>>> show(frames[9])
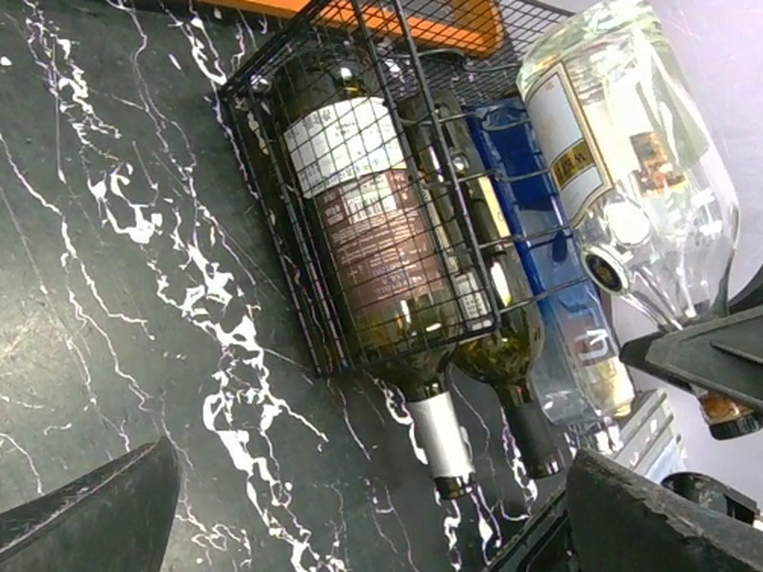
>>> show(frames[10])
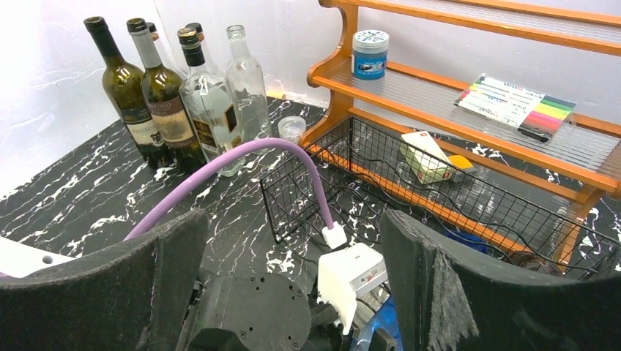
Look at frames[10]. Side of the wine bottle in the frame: left.
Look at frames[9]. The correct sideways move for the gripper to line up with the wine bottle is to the right.
